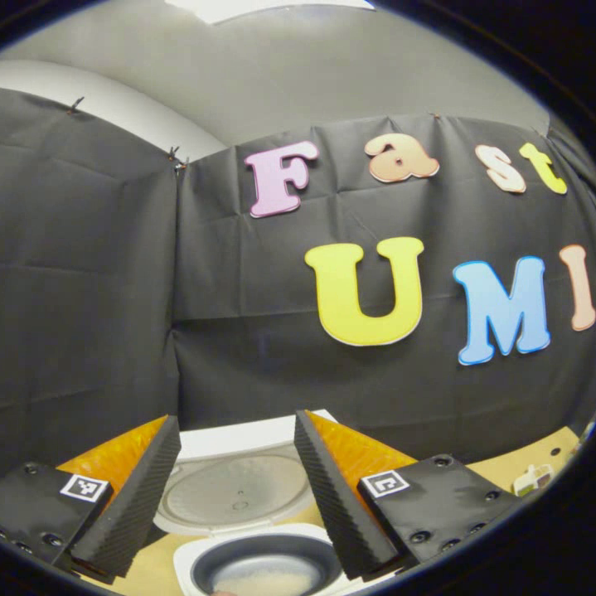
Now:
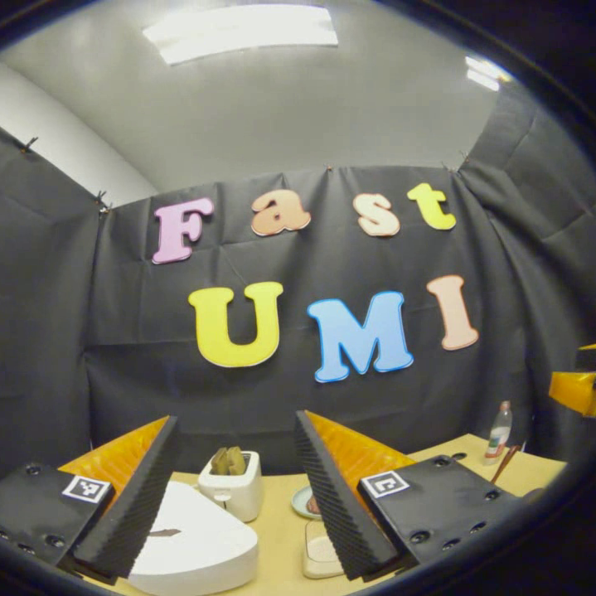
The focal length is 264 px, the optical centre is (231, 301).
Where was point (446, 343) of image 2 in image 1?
[575, 322]
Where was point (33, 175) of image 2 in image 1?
[87, 134]
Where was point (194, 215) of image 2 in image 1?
[296, 161]
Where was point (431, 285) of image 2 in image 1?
[563, 253]
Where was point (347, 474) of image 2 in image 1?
on the gripper
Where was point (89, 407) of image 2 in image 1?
[178, 397]
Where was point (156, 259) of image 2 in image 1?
[255, 211]
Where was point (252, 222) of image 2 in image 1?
[370, 167]
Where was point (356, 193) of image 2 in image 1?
[473, 143]
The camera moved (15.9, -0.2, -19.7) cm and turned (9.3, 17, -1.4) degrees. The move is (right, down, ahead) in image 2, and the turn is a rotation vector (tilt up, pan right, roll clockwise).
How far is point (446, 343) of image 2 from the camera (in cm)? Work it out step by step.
Match in image 1: (575, 322)
Lens distortion: too large to triangulate
Depth ~ 65.4 cm
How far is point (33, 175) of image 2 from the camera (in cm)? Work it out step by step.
Match in image 1: (87, 134)
Lens distortion: too large to triangulate
Depth ~ 84.2 cm
